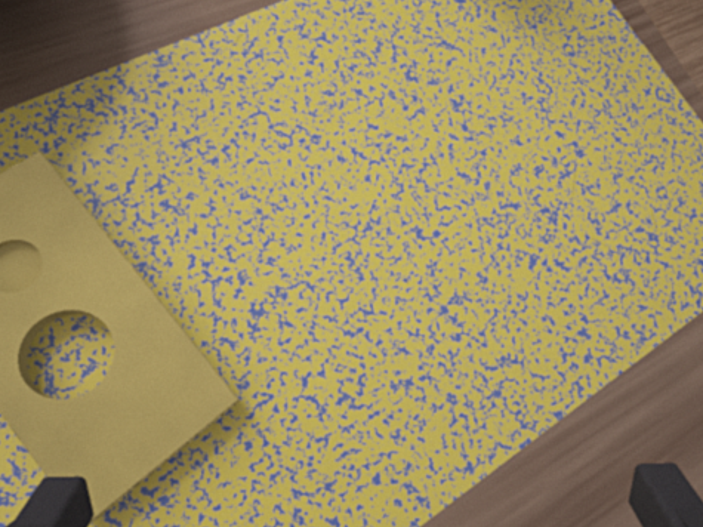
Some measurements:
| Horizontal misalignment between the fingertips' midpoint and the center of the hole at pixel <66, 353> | 88 millimeters |
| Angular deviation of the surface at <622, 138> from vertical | 90° |
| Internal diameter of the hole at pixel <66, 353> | 29 millimeters |
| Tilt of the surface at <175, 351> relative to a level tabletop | 0° |
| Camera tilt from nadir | 17° |
